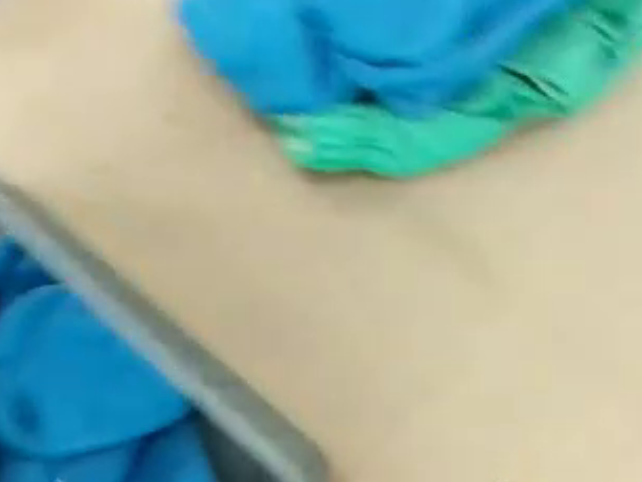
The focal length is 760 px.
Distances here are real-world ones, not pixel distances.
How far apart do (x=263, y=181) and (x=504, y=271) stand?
14.7 cm

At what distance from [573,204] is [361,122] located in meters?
0.126

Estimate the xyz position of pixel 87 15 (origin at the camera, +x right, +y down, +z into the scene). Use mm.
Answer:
(-156, -154, 485)

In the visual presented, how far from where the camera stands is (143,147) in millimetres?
459

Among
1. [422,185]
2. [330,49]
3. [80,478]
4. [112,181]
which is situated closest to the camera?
[80,478]

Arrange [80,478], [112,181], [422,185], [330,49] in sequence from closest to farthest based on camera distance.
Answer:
[80,478], [330,49], [422,185], [112,181]

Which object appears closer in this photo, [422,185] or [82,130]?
[422,185]

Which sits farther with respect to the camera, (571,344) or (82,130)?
(82,130)

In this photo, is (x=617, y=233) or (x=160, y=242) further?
(x=160, y=242)

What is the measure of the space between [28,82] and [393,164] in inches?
10.04

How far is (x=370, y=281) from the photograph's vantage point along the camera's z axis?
42.2cm

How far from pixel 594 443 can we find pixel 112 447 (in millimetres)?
253

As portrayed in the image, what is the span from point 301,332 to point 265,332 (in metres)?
0.020

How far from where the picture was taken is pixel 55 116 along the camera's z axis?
47.5 centimetres

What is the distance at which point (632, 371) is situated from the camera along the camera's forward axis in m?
0.389

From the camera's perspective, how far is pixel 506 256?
41.2cm

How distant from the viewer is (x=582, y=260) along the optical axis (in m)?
0.404

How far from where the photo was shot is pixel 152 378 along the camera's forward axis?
0.372 m

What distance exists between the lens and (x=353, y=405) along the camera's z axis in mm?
412

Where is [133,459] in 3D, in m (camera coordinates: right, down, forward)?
(-0.093, 0.109, 0.361)

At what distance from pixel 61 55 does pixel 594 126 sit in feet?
1.121

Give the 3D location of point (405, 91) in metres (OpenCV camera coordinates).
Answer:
(0.043, -0.075, 0.374)

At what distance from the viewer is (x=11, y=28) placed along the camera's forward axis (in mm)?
494
